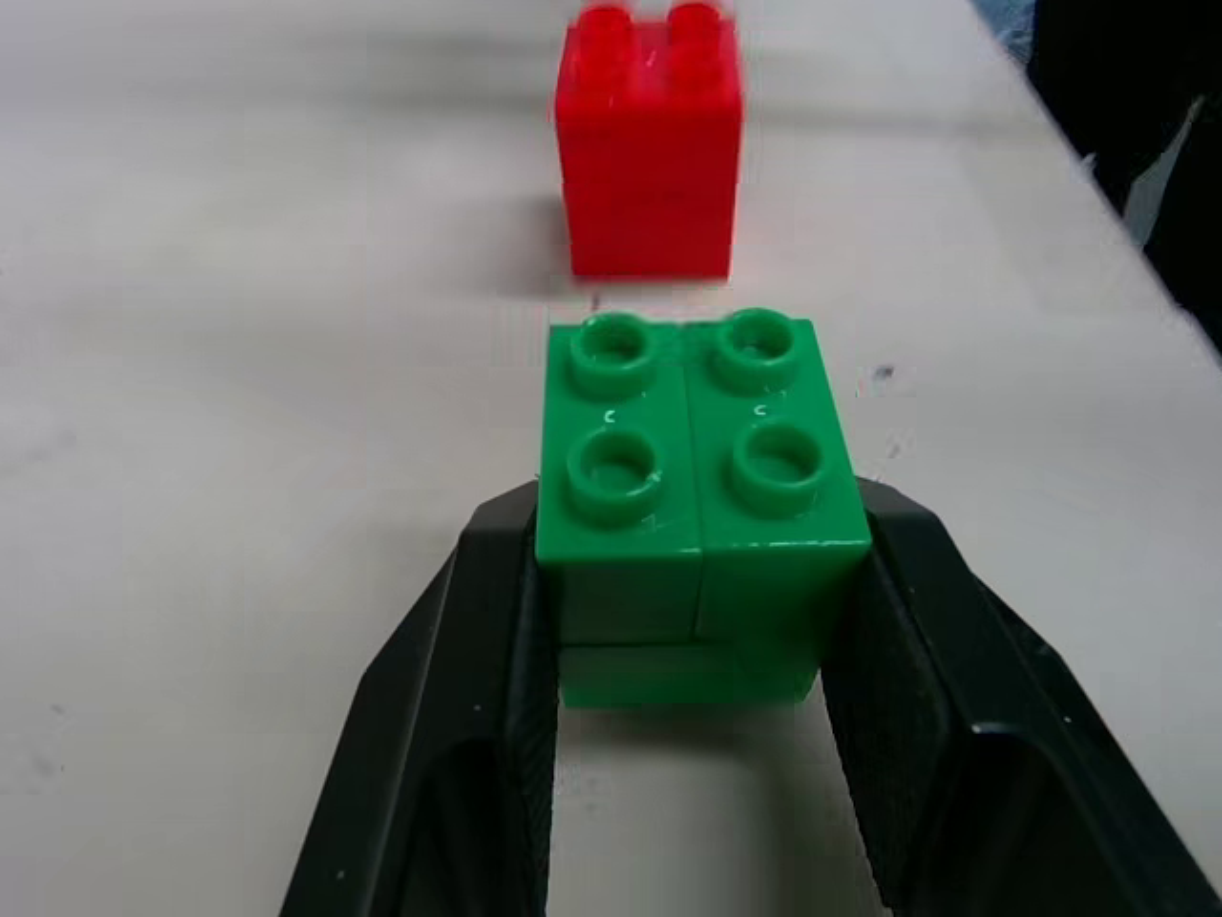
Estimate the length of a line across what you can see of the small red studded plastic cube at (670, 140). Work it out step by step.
Actual size ≈ 3.0 cm
Edge pixels: (558, 140), (739, 140)
Apparent size = 739 − 558 = 181 px
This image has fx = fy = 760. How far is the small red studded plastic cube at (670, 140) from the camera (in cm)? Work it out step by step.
Depth = focal length × actual size / apparent size = 760 × 3.0 / 181 = 12.6 cm
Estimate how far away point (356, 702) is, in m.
0.064
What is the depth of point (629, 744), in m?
0.088
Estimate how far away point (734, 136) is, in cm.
12.2
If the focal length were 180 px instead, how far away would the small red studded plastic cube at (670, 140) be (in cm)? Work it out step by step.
Depth = focal length × actual size / apparent size = 180 × 3.0 / 181 = 3.0 cm
